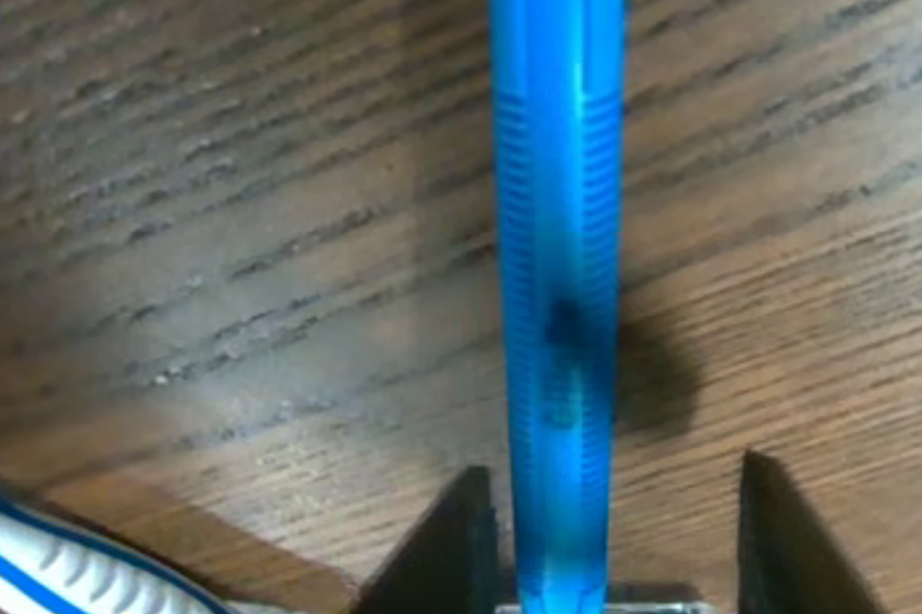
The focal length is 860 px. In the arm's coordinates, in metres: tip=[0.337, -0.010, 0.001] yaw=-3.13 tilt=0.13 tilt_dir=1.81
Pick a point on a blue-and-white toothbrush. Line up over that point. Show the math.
Blue-and-white toothbrush: at (98, 596)
Going straight down, the gripper lands at: (583, 500)
Offset right in the image ≈ -0.061 m
Offset up in the image ≈ -0.019 m
Image right, in the arm's axes = (cos(yaw), sin(yaw)) = (cos(-3.13), sin(-3.13)) = (-1.000, -0.012)
Image up, in the arm's axes = (-sin(yaw), cos(yaw)) = (0.012, -1.000)
Move = offset right × image right + offset up × image up = -0.061 × (-1.000, -0.012) + (-0.019) × (0.012, -1.000) = (0.061, 0.020) m
Target = tip + move = (0.337, -0.010) + (0.061, 0.020) = (0.398, 0.010) m
Length of the move = √(0.061² + 0.020²) = 0.064 m
Already lined up (within 0.02 m)? 0.064 ≥ 0.02, so no
